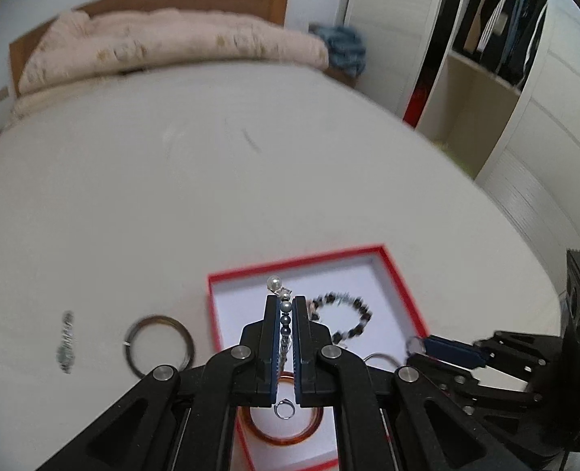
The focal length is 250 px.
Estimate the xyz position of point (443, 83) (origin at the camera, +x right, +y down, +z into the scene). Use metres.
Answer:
(0.873, -0.857, 1.020)

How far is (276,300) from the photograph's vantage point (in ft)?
0.376

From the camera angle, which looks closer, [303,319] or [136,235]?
[303,319]

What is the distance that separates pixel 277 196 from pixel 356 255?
15.5 centimetres

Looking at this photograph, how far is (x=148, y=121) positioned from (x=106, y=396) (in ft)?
1.861

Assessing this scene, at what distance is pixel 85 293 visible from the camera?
0.217 meters

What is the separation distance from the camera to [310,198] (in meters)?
0.380

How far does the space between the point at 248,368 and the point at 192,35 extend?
1.203 metres

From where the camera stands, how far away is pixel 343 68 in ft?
4.250

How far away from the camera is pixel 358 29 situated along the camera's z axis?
1.198 m

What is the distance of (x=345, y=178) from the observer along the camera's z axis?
43.0 centimetres

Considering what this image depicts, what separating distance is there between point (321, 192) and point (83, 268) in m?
0.366

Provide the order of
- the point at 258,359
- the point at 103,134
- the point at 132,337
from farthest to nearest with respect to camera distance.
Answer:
the point at 103,134 → the point at 132,337 → the point at 258,359

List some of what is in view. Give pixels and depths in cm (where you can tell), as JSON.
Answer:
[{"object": "pillow", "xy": [158, 48], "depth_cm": 71.3}, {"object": "red-rimmed white box", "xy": [400, 283], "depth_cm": 26.2}, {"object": "pearl bead strand", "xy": [285, 315]}, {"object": "wardrobe", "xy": [493, 44]}, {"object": "dark bangle", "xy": [158, 346]}]

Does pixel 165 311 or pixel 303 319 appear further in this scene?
pixel 165 311

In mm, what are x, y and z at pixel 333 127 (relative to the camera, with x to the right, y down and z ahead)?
(108, -267, 570)

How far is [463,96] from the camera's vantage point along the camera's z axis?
110.9 cm

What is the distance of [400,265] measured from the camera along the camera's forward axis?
0.322m
